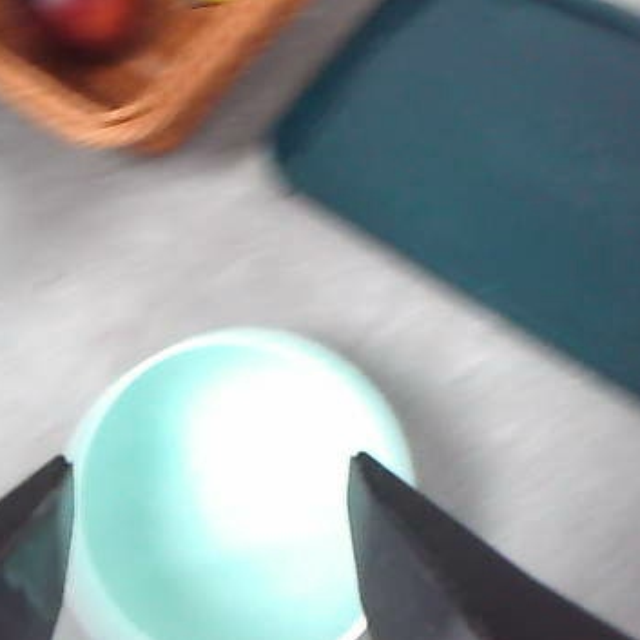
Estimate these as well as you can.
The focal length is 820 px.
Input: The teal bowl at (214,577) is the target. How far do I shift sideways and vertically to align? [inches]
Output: Right 0.1 inches, then down 5.9 inches.
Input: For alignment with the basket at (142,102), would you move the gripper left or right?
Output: Left.
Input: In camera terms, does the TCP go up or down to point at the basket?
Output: Up.
